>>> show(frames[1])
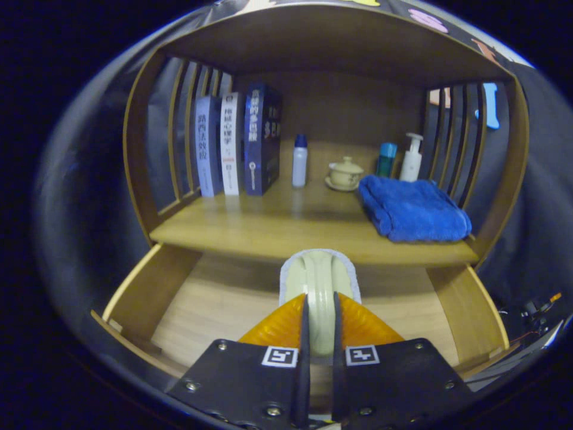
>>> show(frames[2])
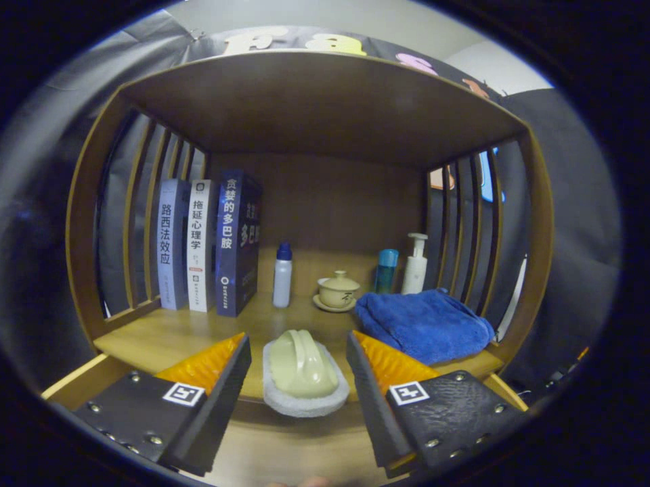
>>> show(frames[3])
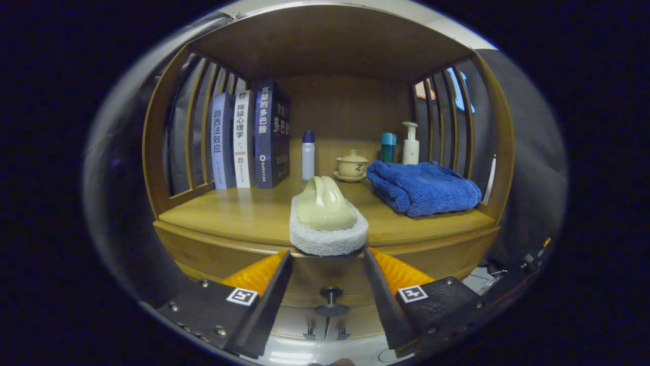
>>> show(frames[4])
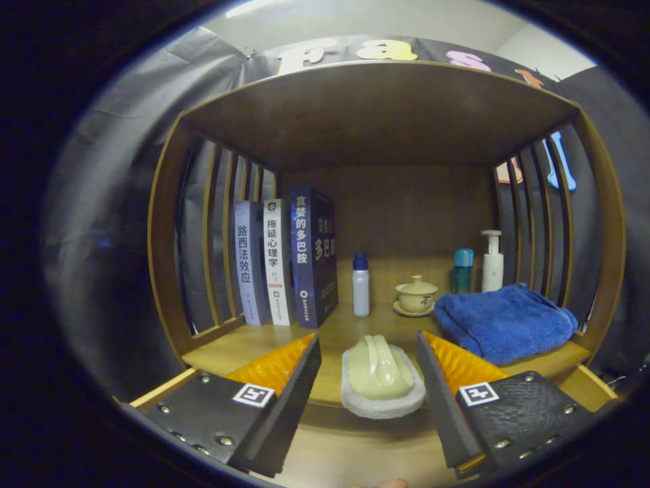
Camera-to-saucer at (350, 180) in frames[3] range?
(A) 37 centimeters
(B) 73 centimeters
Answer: (A)
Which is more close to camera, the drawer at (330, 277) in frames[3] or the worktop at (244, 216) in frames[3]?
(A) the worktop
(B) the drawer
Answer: (B)
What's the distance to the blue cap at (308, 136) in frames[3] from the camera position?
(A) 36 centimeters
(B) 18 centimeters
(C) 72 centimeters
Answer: (A)
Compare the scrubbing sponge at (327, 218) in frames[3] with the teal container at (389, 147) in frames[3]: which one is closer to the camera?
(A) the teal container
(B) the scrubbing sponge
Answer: (B)
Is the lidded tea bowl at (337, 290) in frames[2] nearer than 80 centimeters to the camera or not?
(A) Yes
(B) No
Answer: (A)
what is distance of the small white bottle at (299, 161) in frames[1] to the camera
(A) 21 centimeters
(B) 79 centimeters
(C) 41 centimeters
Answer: (C)
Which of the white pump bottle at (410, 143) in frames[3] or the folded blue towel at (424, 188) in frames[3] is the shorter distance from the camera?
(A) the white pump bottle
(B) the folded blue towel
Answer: (B)
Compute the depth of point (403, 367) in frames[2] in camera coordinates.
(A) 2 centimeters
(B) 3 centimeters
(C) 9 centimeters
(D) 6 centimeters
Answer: (C)
